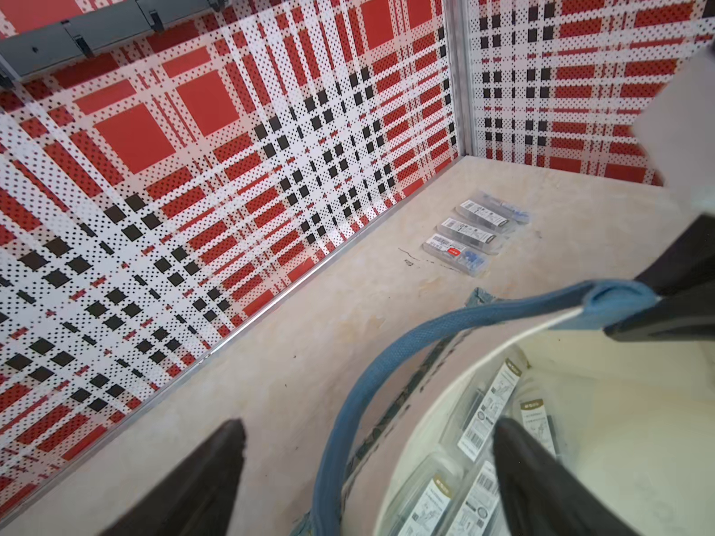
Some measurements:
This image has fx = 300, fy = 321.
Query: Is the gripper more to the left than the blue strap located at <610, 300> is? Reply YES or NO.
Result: YES
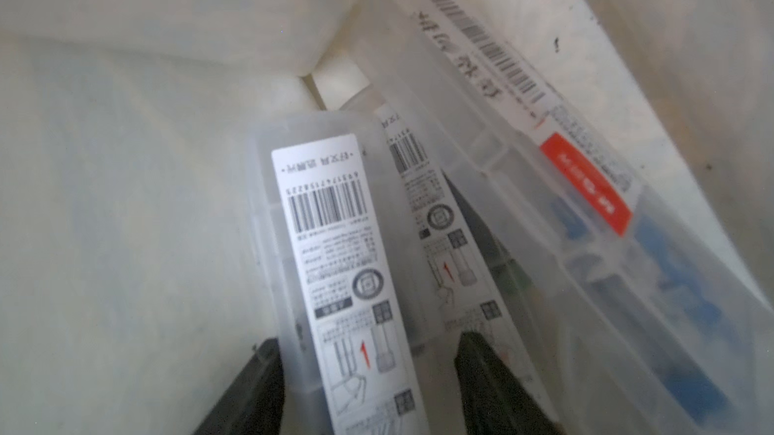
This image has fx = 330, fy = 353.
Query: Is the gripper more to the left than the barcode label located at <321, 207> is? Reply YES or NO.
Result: NO
